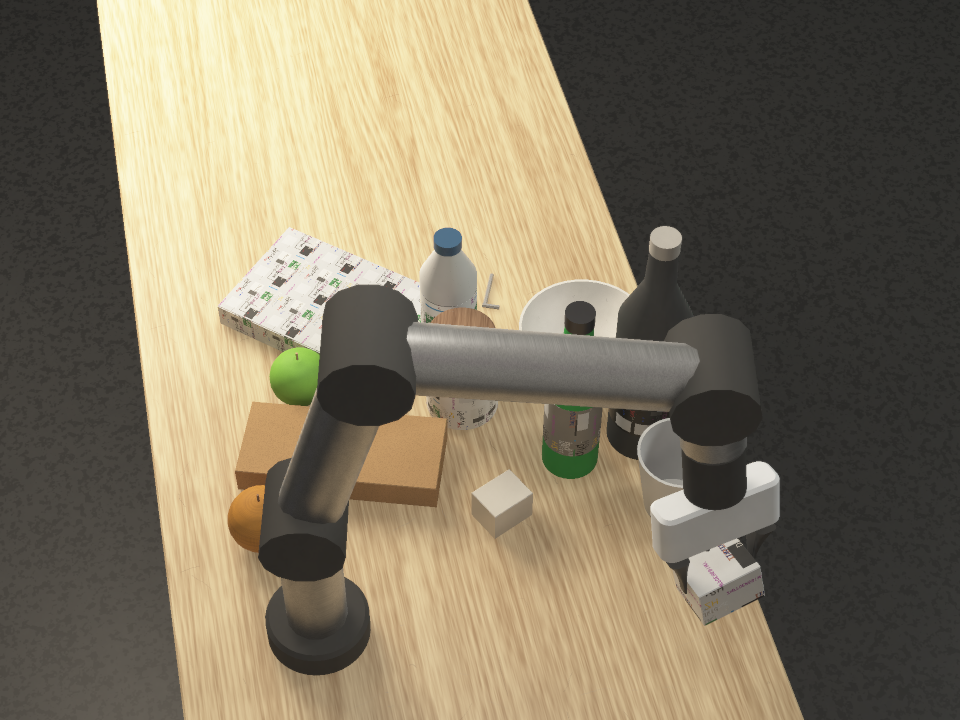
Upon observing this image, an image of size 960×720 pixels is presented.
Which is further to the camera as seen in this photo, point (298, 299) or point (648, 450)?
point (298, 299)

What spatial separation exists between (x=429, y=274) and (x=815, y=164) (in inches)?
68.17

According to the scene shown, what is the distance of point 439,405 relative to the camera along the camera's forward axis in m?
1.806

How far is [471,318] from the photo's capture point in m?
1.773

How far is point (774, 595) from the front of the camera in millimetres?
2694

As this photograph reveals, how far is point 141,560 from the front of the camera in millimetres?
2731

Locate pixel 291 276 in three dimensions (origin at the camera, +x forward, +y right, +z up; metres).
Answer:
(1.938, -0.216, 0.096)

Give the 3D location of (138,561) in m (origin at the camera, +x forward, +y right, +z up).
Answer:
(2.730, -0.551, -0.325)

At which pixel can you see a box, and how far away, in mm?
(722, 581), 1564 mm

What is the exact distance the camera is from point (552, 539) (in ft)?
5.713

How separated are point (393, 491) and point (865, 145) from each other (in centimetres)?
192.1

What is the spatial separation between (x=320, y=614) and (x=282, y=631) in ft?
0.197

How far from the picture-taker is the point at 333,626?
161.6 cm

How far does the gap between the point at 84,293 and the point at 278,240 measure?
1234 mm

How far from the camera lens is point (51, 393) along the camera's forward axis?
9.693ft

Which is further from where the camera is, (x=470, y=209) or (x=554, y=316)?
(x=470, y=209)

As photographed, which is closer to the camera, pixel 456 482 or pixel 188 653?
pixel 188 653

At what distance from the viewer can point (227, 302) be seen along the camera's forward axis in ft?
6.272
